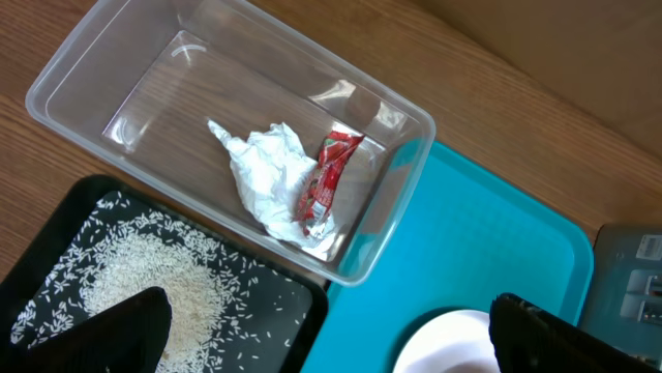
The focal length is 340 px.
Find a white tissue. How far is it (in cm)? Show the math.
Location: (272, 166)
Edges: (242, 200), (314, 167)
Size in the image = √((314 − 242)² + (200 − 167)²) = 79 px
Real size ≈ 8.4 cm
Distance = focal length × real size / size in the image = 340 × 8.4 / 79 = 36.2 cm
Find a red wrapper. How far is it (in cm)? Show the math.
Location: (341, 143)
Edges: (310, 175), (337, 186)
Size in the image = √((337 − 310)² + (186 − 175)²) = 29 px
Real size ≈ 3.1 cm
Distance = focal length × real size / size in the image = 340 × 3.1 / 29 = 36.3 cm
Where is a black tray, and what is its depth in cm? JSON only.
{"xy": [60, 231], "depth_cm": 32.5}
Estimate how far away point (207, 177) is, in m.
0.373
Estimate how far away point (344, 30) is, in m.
0.439
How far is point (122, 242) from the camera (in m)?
0.343
